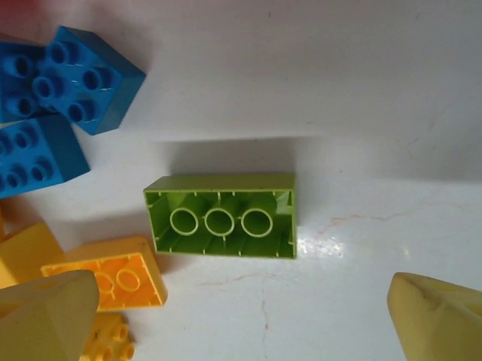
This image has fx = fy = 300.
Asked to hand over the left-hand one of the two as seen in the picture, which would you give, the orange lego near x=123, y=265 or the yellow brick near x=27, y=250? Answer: The yellow brick.
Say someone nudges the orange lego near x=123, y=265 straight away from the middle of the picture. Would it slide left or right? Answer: Left.
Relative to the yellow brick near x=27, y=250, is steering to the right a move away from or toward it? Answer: Away from.
